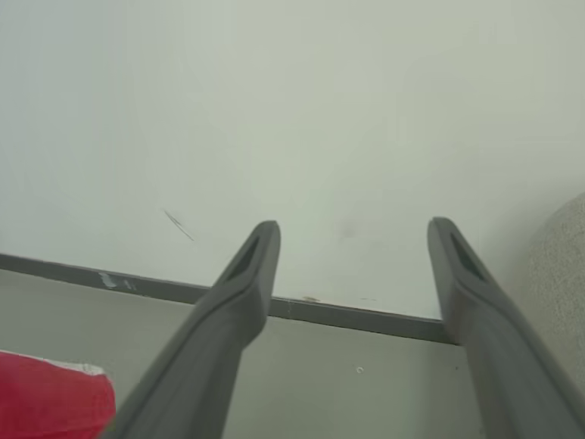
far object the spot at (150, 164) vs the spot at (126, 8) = The spot at (150, 164)
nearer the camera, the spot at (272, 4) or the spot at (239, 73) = The spot at (272, 4)
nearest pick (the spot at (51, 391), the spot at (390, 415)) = The spot at (51, 391)
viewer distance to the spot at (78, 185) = 60 cm
